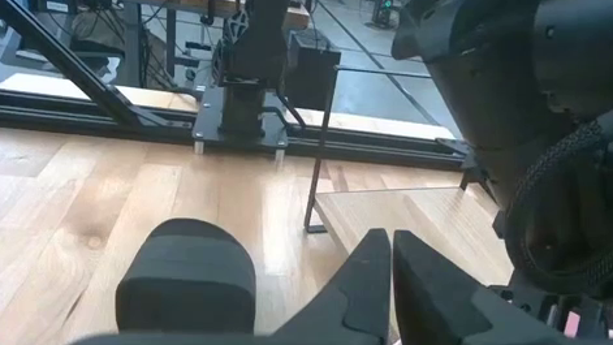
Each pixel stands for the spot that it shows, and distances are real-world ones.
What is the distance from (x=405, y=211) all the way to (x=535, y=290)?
10.16 inches

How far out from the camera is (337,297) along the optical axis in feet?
0.232

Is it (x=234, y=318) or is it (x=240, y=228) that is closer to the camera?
(x=234, y=318)

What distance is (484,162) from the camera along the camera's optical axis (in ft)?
0.682

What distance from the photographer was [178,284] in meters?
0.285

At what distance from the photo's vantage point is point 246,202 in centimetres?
49.3

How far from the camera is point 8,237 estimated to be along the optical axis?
0.388m

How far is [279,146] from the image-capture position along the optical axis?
586mm

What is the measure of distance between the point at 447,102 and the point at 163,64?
2296 mm

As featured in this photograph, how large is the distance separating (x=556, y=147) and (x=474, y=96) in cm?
4.2

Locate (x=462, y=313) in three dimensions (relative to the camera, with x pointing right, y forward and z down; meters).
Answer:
(0.025, 0.064, 0.022)

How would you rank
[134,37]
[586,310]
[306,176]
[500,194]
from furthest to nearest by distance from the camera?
1. [134,37]
2. [306,176]
3. [500,194]
4. [586,310]

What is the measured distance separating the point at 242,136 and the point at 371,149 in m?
0.191

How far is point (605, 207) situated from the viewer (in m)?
0.177

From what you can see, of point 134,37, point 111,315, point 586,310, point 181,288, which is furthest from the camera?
point 134,37

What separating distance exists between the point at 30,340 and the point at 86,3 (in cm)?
184.1

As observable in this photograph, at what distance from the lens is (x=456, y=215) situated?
1.499 feet

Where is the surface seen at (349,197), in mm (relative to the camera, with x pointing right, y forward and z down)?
(47, 448, 26)

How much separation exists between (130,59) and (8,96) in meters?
1.460

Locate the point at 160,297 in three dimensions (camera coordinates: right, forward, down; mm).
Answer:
(-95, 284, 82)

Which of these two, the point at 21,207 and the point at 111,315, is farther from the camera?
the point at 21,207

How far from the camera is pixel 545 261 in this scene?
0.634ft

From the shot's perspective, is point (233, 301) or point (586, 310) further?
point (233, 301)
